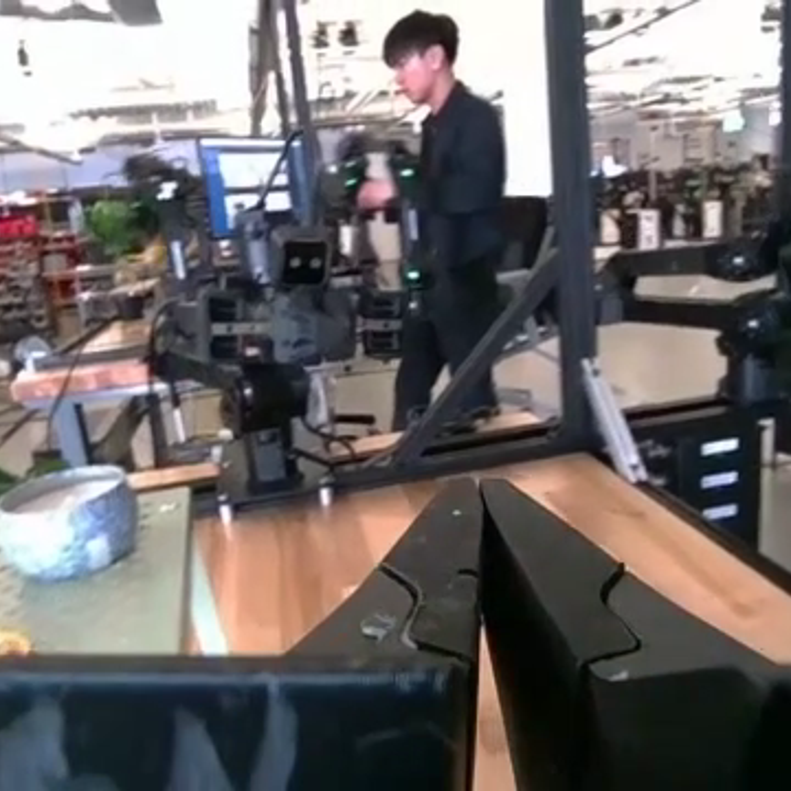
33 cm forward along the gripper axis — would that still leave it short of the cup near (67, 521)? no
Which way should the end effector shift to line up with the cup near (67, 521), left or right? left
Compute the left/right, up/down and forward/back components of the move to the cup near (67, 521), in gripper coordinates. left: 16.5 cm, down: 10.2 cm, forward: 18.1 cm
